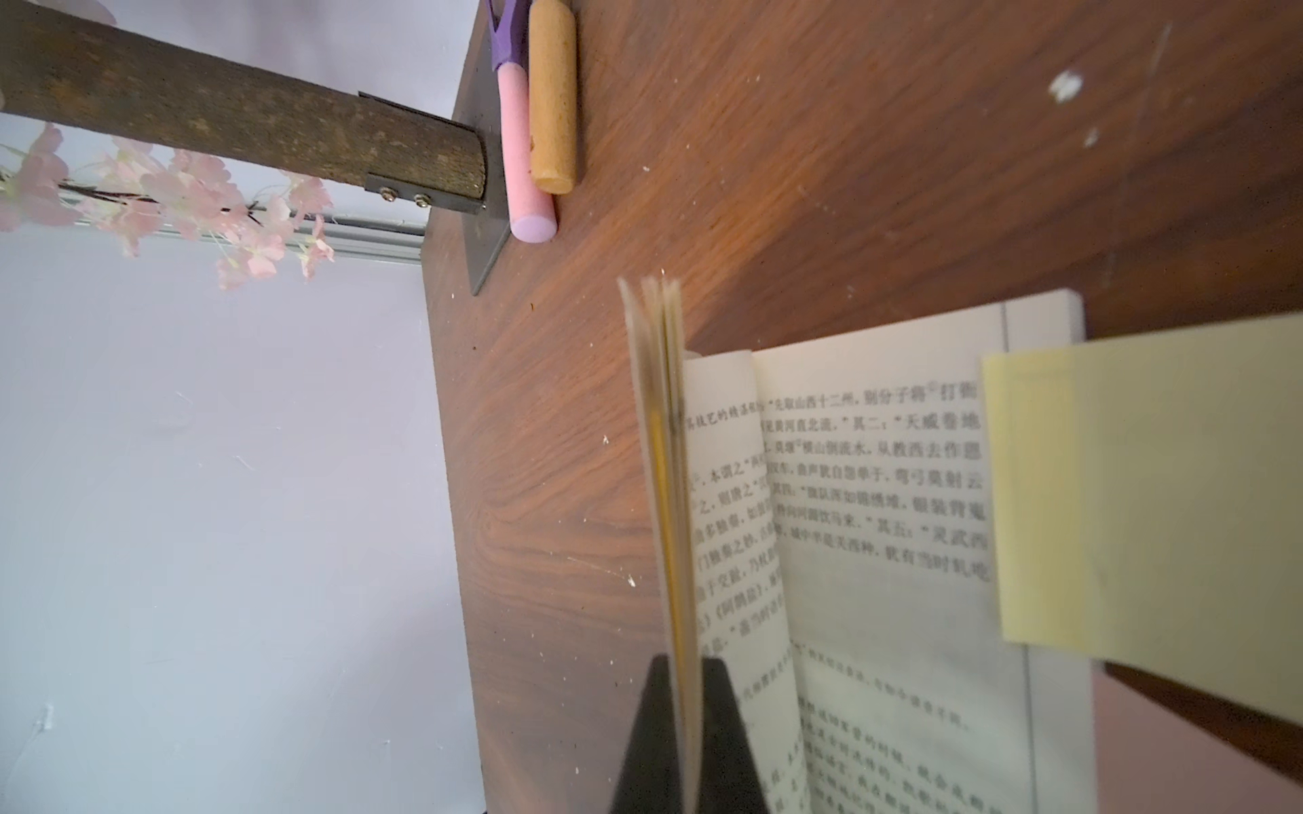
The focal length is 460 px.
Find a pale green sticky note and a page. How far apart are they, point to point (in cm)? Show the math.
Pale green sticky note: at (1147, 433), depth ≈ 7.9 cm
Page: at (740, 578), depth ≈ 12.5 cm
Gap in the image plane ≈ 7.4 cm
Depth gap = 12.5 − 7.9 = 4.6 cm
Distance = √(gap in the image plane² + depth gap²) = √(7.4² + 4.6²) = 8.7 cm
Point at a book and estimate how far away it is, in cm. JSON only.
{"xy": [816, 450], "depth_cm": 13.1}
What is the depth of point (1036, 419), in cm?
9.1
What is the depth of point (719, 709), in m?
0.074
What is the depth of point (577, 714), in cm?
28.5
